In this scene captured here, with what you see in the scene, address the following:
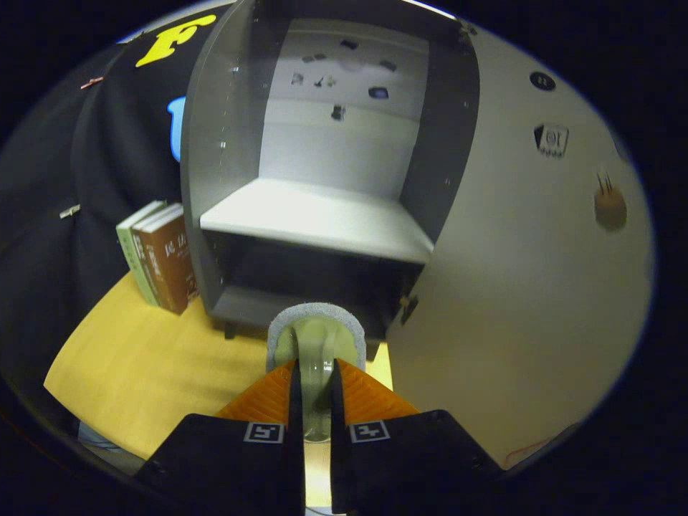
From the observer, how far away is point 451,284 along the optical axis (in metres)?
0.245

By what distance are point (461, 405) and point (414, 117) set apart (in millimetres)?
557

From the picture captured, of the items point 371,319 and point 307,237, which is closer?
point 307,237

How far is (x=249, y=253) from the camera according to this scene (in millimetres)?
529

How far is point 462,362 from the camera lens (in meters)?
0.191

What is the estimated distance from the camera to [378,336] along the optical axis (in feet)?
1.304

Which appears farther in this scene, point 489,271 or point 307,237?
point 307,237

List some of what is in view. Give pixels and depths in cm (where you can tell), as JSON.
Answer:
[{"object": "wooden tabletop", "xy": [153, 358], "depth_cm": 32.7}, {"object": "grey cabinet", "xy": [225, 157], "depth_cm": 30.9}, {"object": "cabinet door", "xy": [525, 236]}]

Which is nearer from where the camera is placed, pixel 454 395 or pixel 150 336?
pixel 454 395

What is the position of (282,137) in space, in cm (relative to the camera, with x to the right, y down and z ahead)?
(-12.5, -30.2, 43.3)

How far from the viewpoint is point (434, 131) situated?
0.341m

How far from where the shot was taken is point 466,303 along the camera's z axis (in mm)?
214

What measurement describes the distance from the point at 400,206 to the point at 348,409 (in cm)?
46.3

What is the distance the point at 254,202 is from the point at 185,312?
357mm

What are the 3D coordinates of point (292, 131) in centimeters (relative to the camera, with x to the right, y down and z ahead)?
(-10.1, -31.2, 42.6)

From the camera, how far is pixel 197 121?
201 millimetres

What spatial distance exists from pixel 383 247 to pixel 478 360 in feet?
0.650

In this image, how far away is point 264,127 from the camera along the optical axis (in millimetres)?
415
